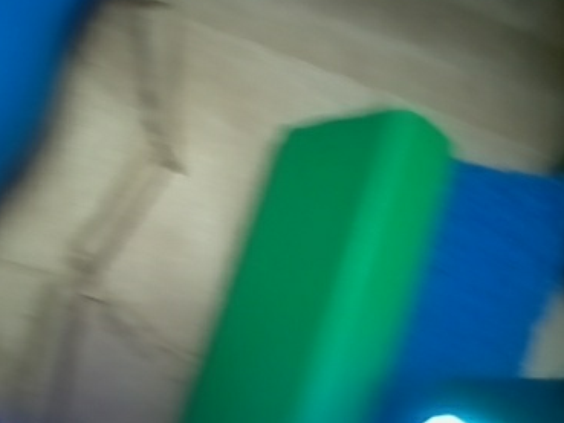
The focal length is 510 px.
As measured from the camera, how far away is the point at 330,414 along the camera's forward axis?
7.6cm

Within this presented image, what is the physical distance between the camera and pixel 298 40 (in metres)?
0.11

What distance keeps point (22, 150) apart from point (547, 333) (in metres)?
0.12

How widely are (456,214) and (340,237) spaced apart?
2.5cm

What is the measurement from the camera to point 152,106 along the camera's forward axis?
0.322 ft

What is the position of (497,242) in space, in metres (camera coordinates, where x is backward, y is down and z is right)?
(-0.096, 0.005, 0.038)

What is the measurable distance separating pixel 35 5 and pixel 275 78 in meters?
0.05

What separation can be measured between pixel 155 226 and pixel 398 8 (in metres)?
0.07

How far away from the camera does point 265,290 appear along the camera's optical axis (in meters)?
0.09

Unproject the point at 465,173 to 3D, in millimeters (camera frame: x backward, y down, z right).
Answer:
(-96, -7, 32)

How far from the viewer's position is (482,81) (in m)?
0.12

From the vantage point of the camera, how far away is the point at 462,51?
11.4 cm

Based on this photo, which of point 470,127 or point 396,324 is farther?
point 470,127

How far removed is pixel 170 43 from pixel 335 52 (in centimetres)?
3.4

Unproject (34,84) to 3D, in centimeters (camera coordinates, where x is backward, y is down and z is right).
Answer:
(-7.3, -2.0, -3.7)

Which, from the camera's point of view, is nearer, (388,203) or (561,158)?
(388,203)

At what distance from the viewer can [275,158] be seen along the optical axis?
99 mm

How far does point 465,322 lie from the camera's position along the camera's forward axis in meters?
0.09

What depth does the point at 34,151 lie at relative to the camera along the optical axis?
92mm

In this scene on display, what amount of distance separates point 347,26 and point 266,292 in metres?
0.06

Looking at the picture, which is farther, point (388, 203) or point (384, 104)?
point (384, 104)
